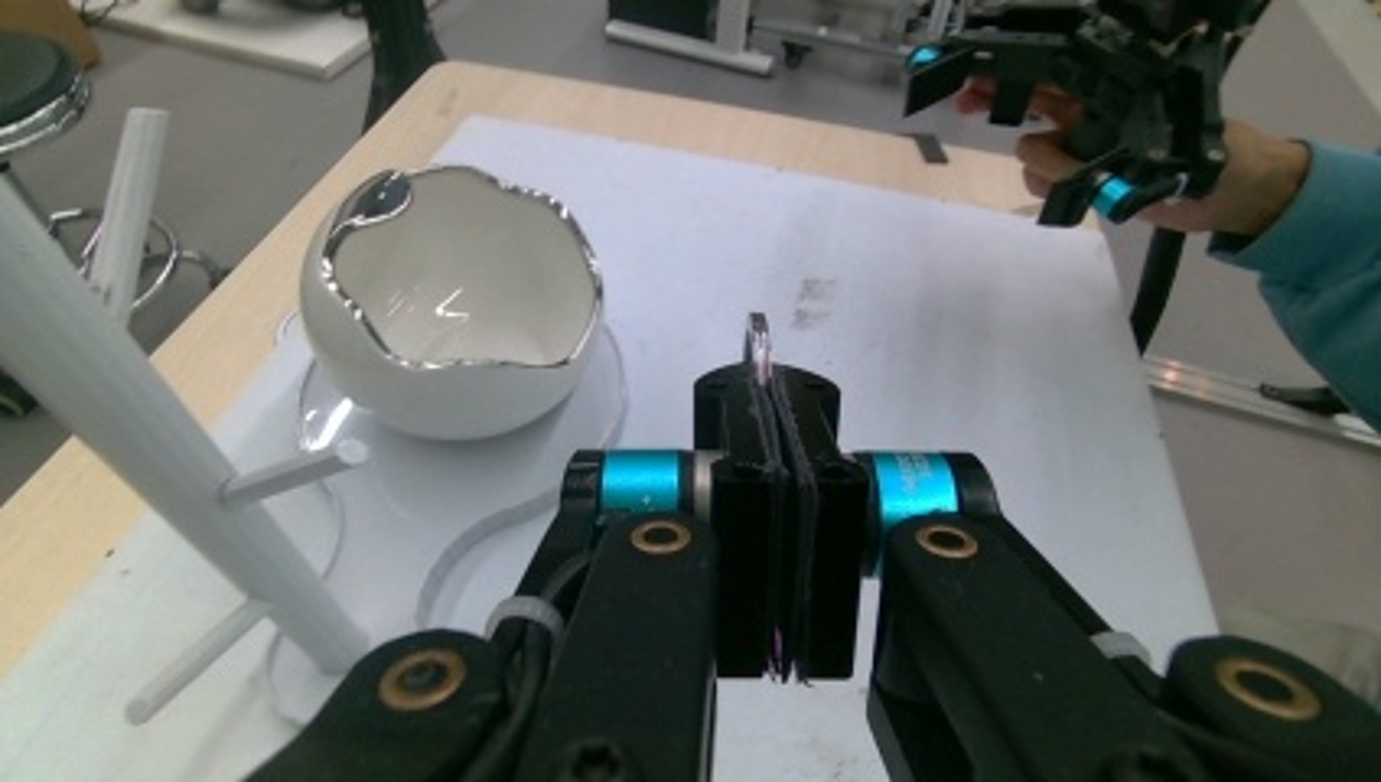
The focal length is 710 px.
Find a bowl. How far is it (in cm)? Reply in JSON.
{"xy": [454, 285], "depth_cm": 36.9}
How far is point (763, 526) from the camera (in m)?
0.083
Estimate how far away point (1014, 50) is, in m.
0.337
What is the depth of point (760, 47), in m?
2.047
